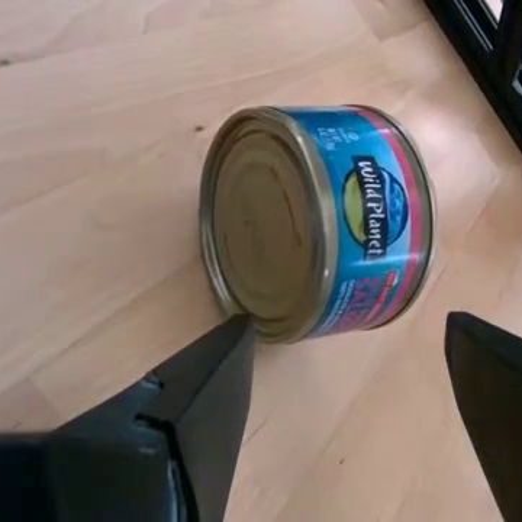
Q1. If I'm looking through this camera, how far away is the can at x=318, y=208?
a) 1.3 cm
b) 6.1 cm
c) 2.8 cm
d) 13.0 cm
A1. d

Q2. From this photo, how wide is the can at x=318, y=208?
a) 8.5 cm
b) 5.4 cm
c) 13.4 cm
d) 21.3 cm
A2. a

